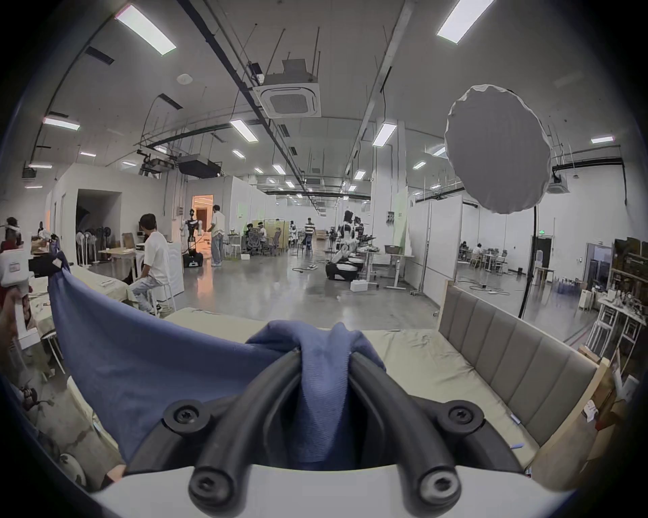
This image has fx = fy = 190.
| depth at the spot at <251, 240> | 22.5 feet |
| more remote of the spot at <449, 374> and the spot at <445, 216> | the spot at <445, 216> |
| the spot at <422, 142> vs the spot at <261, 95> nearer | the spot at <261, 95> |
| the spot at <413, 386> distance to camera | 2.2 feet |
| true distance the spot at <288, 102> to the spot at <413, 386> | 12.6 feet |
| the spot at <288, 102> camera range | 8.2 feet |
